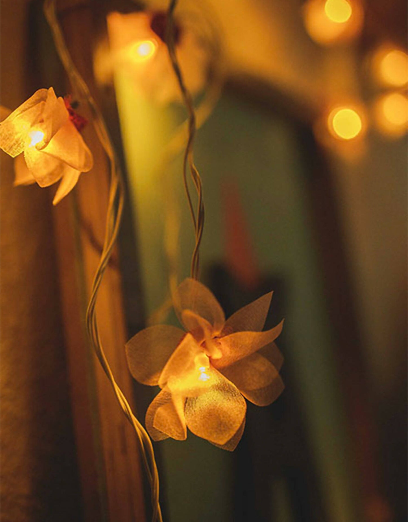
Input: is the fabric flower located at (207, 366) thinner than 40 mm across
Reply YES or NO.
Output: NO
Input: Length of the straight line joining the flower petal located at (216, 410) and the fabric flower located at (207, 366) (millimetres)? Answer in a sentence.
Output: The fabric flower located at (207, 366) lies at a distance from the flower petal located at (216, 410) of about 17 mm.
Input: width of the flower petal located at (216, 410) (millimetres)? Answer in a sentence.
Output: A grasp on the flower petal located at (216, 410) requires a jaw opening of about 24 mm.
